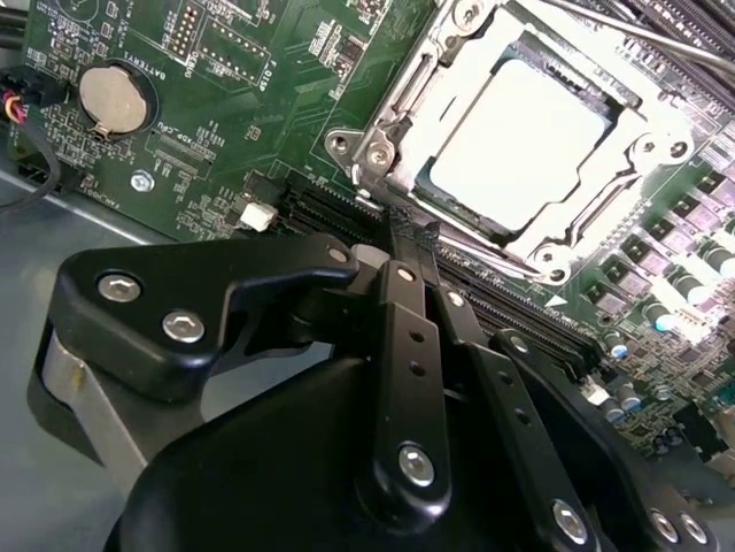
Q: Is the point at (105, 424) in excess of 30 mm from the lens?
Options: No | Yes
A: Yes
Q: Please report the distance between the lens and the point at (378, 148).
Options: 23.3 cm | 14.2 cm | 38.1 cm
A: 14.2 cm
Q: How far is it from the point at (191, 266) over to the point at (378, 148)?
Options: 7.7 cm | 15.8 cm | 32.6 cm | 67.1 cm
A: 7.7 cm
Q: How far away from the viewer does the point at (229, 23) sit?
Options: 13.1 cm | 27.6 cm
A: 13.1 cm
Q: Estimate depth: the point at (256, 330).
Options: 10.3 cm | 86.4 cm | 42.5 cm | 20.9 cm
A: 10.3 cm
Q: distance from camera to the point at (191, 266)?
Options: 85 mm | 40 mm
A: 85 mm
